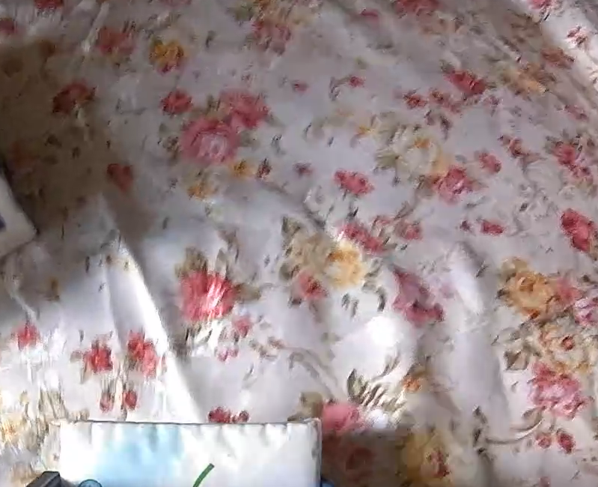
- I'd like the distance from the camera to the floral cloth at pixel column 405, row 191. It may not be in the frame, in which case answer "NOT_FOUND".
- It's 24.7 centimetres away.
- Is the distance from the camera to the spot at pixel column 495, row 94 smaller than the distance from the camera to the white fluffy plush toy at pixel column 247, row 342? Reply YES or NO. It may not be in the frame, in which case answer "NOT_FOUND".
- NOT_FOUND
